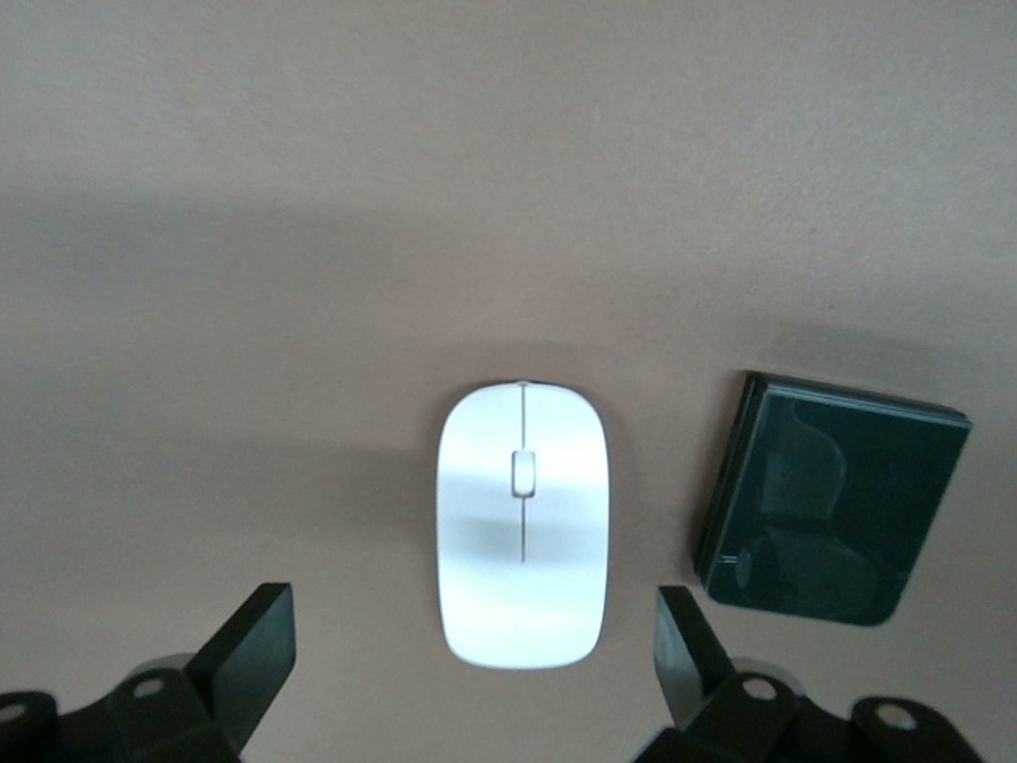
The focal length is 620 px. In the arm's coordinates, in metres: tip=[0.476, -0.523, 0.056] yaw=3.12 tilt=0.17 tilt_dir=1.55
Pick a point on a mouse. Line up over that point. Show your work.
Mouse: pixel (522, 525)
Where the gripper would land: (481, 550)
Offset right in the picture: about 0.014 m
Offset up in the picture: about 0.009 m
Picture right, in the arm's axes = (cos(yaw), sin(yaw)) = (cos(3.12), sin(3.12)) = (-1.000, 0.022)
Picture up, in the arm's axes = (-sin(yaw), cos(yaw)) = (-0.022, -1.000)
Move = offset right * picture right + offset up * picture up = 0.014 * (-1.000, 0.022) + 0.009 * (-0.022, -1.000) = (-0.014, -0.009) m
Goal = tip + move = (0.476, -0.523) + (-0.014, -0.009) = (0.462, -0.532) m
Length of the move = sqrt((-0.014)^2 + (-0.009)^2) = 0.017 m
Already lined up (within 0.02 m)? 0.017 < 0.02, so yes
